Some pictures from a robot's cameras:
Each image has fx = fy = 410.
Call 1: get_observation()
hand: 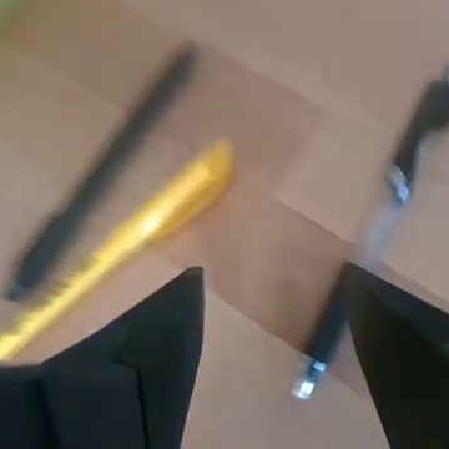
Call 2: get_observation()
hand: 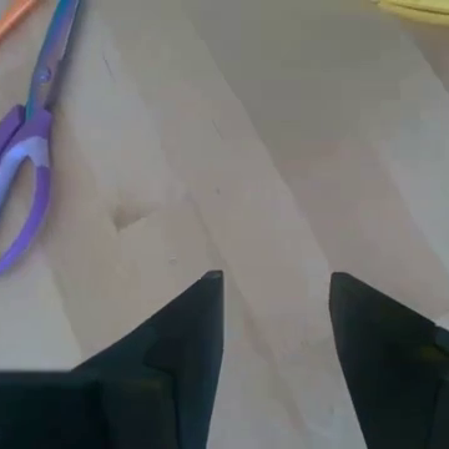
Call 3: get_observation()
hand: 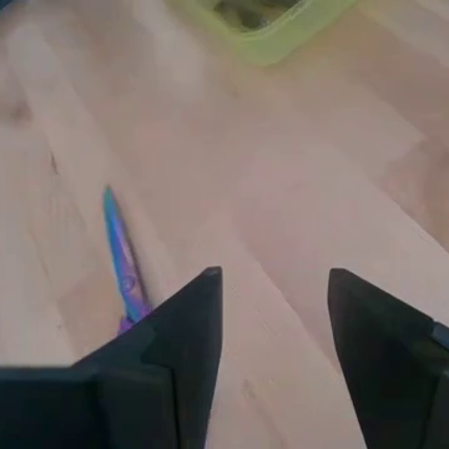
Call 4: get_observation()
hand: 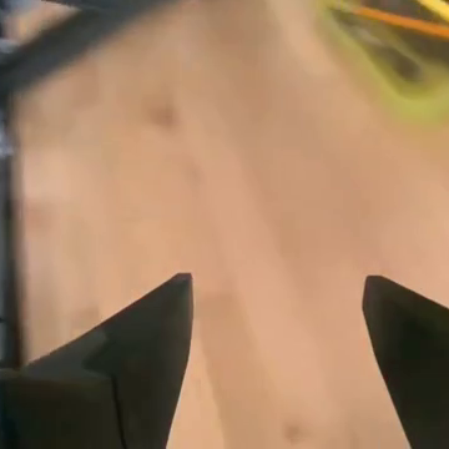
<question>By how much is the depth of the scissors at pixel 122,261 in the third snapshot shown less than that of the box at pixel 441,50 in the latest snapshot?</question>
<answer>64 mm</answer>
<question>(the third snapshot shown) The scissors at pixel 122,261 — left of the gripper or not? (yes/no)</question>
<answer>yes</answer>
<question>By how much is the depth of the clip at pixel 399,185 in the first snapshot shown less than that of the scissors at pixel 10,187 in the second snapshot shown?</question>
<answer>70 mm</answer>
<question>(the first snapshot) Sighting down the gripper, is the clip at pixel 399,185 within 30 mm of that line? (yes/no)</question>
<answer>no</answer>
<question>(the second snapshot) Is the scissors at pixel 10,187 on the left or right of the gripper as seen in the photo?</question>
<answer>left</answer>
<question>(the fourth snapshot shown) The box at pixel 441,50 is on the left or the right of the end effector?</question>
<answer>right</answer>
